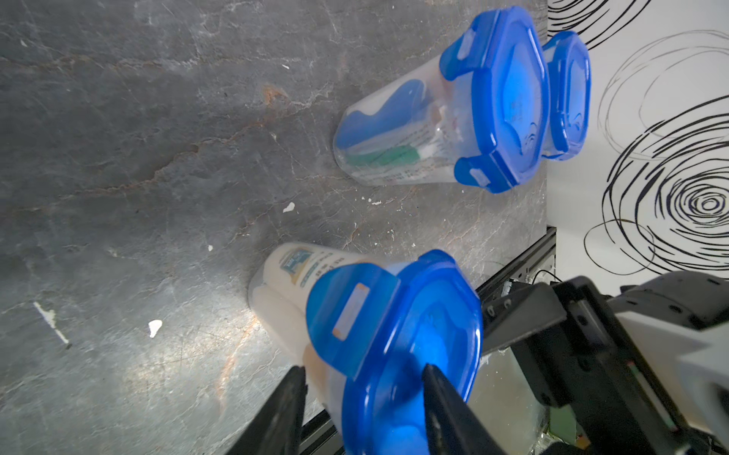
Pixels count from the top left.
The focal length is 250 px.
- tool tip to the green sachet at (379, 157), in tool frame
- 1.3 centimetres to the right, 4.7 centimetres up, 13.3 centimetres forward
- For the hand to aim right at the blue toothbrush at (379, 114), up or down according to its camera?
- up
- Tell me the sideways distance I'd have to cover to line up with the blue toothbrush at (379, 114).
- 1.3 centimetres to the right
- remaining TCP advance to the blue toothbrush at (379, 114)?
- 14.0 centimetres
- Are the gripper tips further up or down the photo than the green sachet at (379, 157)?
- down
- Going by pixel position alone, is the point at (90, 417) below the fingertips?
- yes
